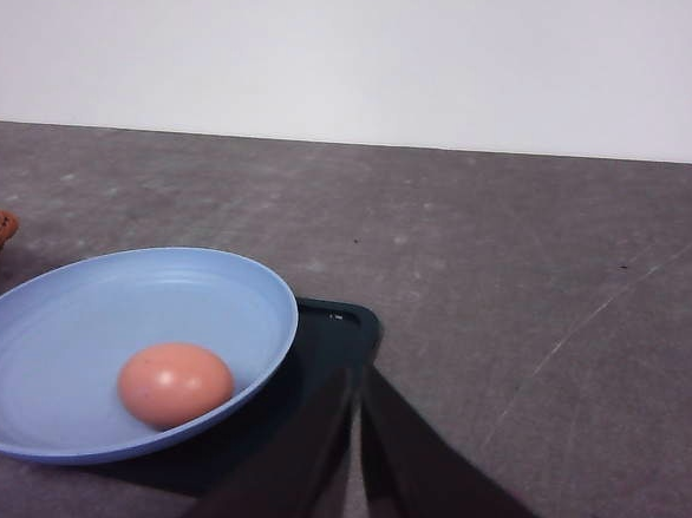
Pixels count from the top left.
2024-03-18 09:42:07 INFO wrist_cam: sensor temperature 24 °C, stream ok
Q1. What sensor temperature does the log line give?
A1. 24 °C

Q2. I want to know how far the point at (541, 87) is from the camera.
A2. 25.7 in

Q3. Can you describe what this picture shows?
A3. A brown egg sits on a light blue plate that rests partly on a flat black object, on a mottled grey-brown surface with a white wall behind it.

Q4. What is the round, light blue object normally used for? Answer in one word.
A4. Serving

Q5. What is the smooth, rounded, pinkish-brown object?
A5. An egg

